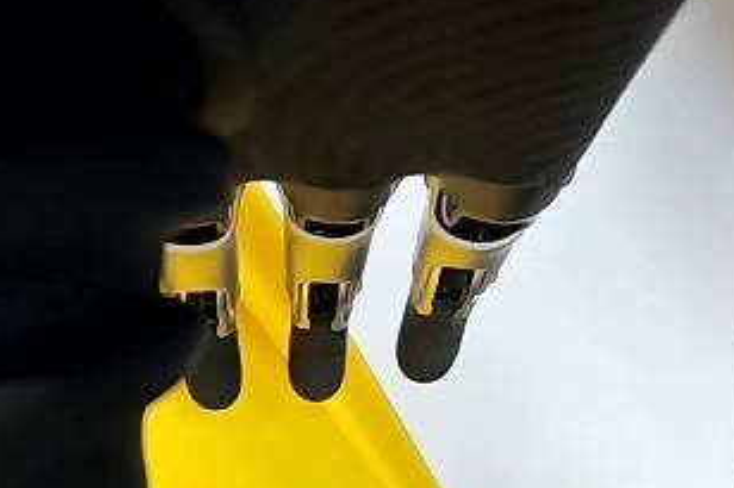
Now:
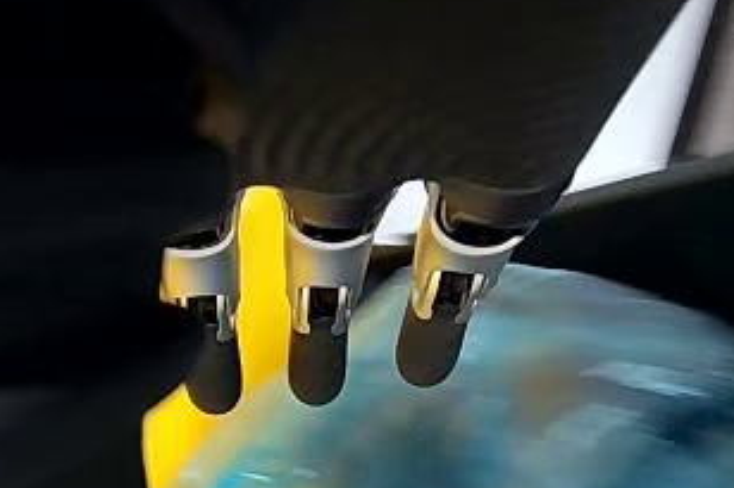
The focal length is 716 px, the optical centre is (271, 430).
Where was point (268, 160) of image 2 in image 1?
on the gripper
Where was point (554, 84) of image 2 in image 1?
on the gripper
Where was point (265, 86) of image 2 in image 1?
on the gripper
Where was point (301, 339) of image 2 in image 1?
on the gripper
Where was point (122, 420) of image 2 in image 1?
on the gripper
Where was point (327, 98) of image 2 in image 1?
on the gripper
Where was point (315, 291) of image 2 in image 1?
on the gripper
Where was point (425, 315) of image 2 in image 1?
on the gripper
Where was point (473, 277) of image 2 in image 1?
on the gripper
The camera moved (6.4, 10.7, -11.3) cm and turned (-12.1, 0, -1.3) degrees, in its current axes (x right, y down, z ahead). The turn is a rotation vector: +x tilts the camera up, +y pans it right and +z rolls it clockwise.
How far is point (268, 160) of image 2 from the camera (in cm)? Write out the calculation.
Same point in image 1: it moves with the camera, so can't triangulate
Estimated depth ≈ 8.4 cm
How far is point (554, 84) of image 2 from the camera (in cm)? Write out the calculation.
Same point in image 1: it moves with the camera, so can't triangulate
Estimated depth ≈ 7.6 cm
